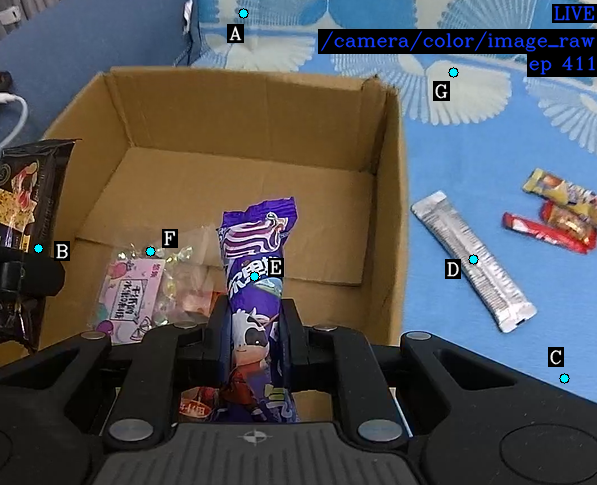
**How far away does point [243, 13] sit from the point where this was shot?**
574 mm

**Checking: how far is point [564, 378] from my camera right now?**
299 mm

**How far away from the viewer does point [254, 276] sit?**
142 mm

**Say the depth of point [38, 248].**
177 mm

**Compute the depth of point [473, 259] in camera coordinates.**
373 mm

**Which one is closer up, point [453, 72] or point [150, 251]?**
point [150, 251]

